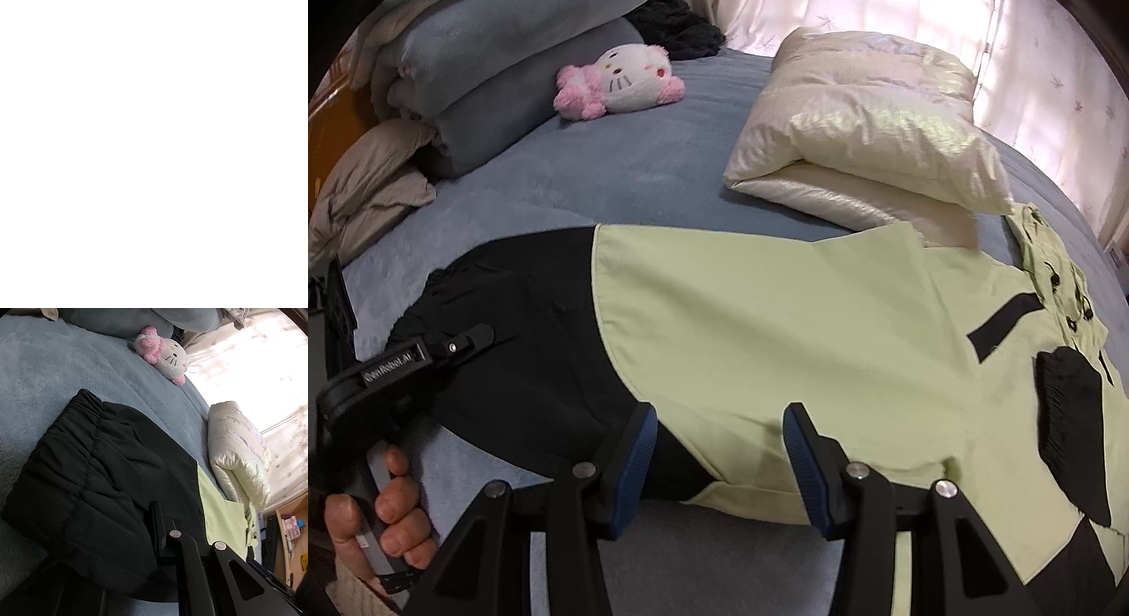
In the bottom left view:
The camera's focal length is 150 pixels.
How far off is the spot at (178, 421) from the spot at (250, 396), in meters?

1.145 meters

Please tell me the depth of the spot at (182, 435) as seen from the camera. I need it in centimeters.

24.4 centimeters

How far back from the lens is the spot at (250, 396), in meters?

0.945 meters

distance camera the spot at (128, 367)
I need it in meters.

0.219 meters

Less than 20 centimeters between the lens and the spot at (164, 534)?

yes

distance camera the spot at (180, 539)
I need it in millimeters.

69 millimeters

